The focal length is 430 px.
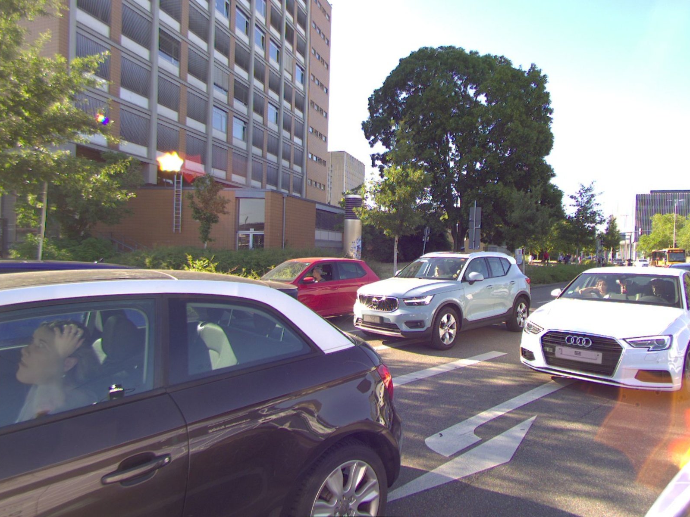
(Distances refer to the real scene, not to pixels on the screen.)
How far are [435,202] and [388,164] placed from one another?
791 inches

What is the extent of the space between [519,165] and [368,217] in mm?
23477

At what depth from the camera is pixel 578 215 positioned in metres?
32.0

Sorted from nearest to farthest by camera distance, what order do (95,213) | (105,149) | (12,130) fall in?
(12,130)
(95,213)
(105,149)

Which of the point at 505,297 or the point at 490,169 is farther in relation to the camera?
the point at 490,169

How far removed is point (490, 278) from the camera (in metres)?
8.08

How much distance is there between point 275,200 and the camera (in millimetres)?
27767

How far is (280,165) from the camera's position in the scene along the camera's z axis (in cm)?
5240

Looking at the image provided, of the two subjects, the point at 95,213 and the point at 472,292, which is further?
the point at 95,213

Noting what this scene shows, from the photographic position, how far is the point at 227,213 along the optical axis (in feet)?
91.8

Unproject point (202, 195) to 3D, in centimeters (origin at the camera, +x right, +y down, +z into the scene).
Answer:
(-728, -309, 2204)

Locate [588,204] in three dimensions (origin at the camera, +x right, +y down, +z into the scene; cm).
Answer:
(1802, -386, 3121)

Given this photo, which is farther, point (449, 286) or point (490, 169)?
point (490, 169)

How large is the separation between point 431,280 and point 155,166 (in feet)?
105

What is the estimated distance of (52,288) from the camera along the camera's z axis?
1.54 metres

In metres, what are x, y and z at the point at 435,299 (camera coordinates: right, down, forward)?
(1.48, 0.64, 6.90)

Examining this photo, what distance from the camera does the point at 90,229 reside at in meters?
30.6

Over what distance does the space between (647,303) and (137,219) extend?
3051 cm

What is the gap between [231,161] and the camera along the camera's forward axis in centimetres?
4347

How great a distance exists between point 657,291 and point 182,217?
2757cm

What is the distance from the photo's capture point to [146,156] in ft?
109

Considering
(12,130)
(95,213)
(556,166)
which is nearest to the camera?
(12,130)

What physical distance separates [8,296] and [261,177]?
4920 centimetres
